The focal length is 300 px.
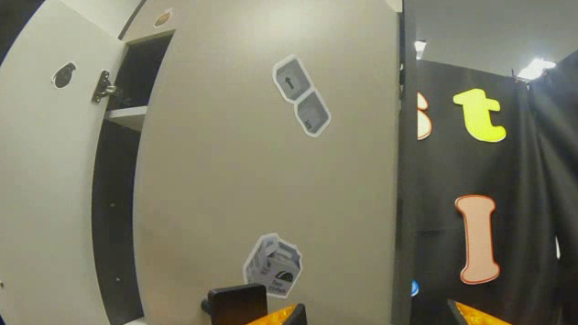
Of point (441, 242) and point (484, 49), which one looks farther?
point (484, 49)

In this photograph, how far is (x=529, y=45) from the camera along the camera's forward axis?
967 millimetres

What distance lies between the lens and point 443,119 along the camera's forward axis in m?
0.92

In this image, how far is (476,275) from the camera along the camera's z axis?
2.218 feet

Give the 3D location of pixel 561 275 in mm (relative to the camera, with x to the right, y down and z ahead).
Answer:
(878, 428, 581)

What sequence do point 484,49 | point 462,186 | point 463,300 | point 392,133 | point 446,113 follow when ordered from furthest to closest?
1. point 484,49
2. point 446,113
3. point 462,186
4. point 463,300
5. point 392,133

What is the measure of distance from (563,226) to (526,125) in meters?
0.52

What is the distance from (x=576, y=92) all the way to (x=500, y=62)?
548 mm

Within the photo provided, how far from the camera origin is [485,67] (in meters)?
1.13

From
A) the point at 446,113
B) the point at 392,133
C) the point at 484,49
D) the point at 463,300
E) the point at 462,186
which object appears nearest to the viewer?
the point at 392,133

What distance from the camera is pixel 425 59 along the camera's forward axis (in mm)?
1140

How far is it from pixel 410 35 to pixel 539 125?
40.40 inches

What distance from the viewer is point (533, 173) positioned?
2.638ft

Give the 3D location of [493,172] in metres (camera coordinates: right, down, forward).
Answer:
(0.691, 0.029, 0.822)

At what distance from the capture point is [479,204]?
0.76 m

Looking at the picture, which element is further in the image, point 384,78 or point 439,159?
point 439,159

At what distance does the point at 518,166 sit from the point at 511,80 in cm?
55.8

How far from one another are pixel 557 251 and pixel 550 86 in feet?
2.54

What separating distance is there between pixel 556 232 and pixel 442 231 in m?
0.47

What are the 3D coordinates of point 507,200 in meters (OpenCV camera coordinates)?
(0.730, 0.138, 0.782)

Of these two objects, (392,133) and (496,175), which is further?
(496,175)

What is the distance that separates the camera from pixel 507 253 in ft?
2.36

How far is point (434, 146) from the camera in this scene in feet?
2.84
